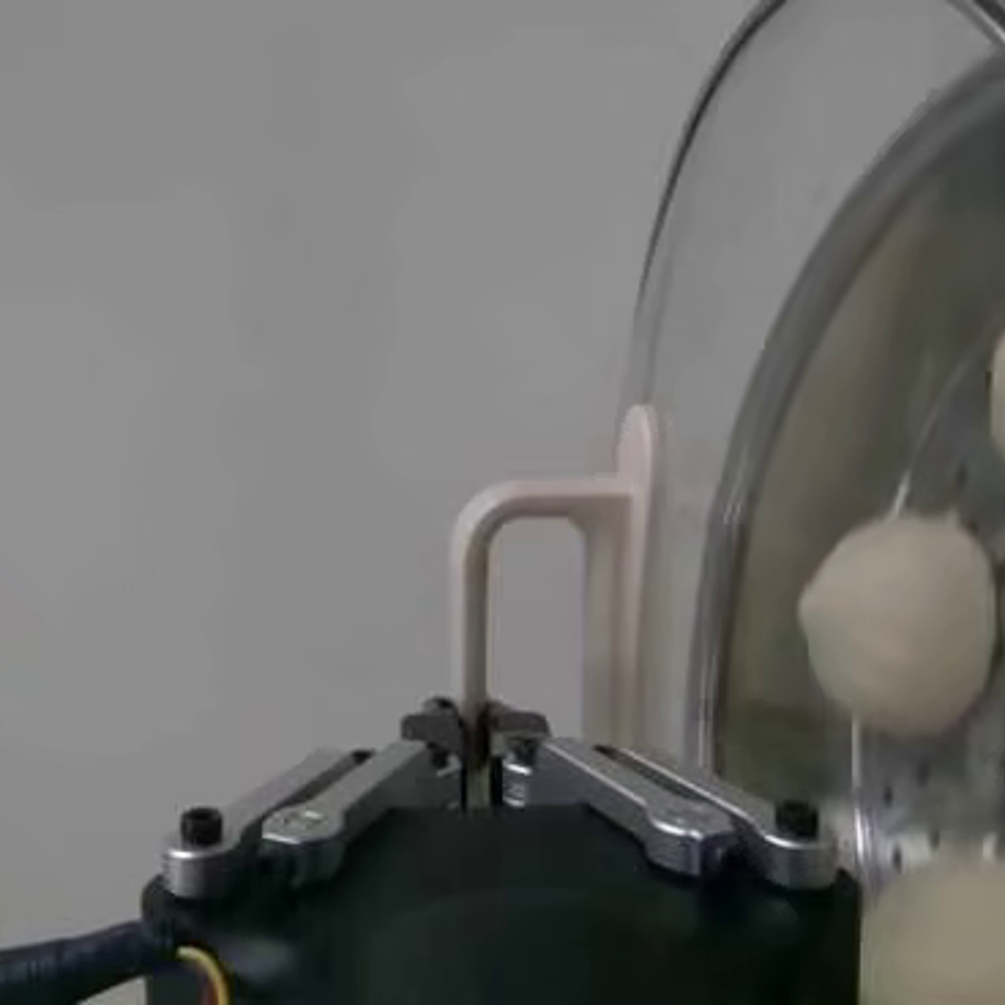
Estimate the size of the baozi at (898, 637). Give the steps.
Real span ≈ 7.6 cm
Edges: (898, 517), (898, 735)
Span in the image = 735 - 517 = 218 px
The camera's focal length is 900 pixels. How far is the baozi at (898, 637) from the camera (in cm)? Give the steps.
Distance from the camera = focal length · real span / span in the image = 900 · 7.6 / 218 = 31.4 cm
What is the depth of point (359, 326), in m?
0.542
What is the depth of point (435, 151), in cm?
52.8
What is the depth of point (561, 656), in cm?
58.4
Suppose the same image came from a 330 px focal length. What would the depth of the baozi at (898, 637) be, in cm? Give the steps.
Distance from the camera = focal length · real span / span in the image = 330 · 7.6 / 218 = 11.5 cm
